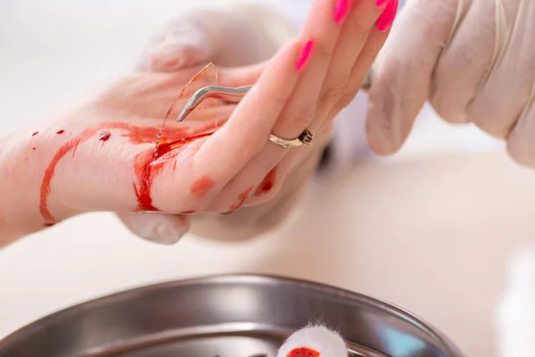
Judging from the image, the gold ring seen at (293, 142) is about 0.02 m long.
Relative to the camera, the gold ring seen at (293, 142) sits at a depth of 0.41 m.
